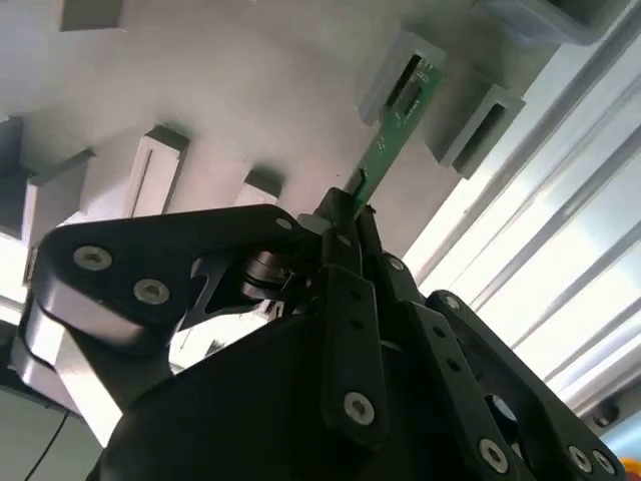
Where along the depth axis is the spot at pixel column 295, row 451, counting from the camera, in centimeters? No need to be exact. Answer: 6
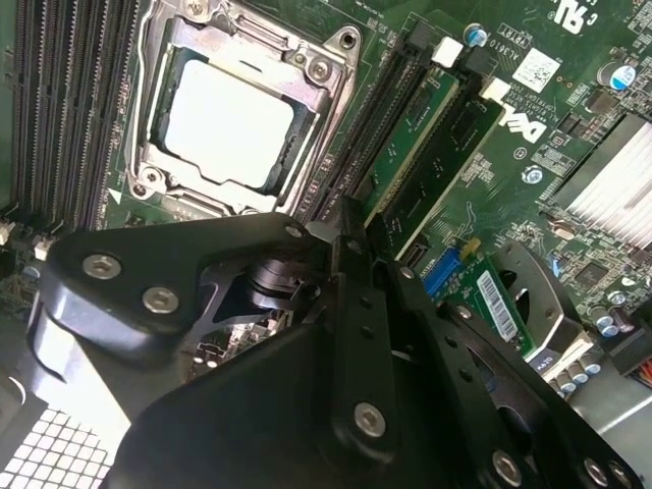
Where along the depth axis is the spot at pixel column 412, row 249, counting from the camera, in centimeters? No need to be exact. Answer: 18
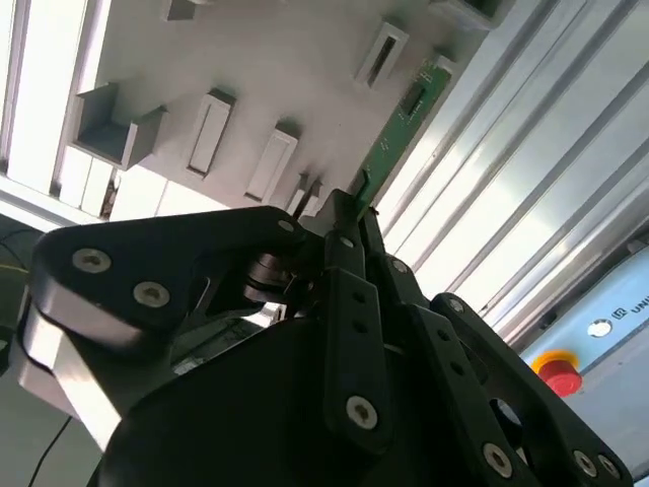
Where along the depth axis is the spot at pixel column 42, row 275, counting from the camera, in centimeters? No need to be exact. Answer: 7
